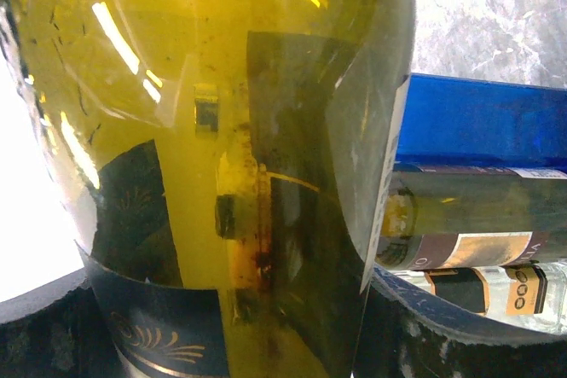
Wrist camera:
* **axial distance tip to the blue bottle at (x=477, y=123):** 5 in
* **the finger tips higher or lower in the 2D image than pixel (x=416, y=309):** higher
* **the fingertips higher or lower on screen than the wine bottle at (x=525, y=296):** higher
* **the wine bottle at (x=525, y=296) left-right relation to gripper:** right
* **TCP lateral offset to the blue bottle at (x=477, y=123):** right by 6 in
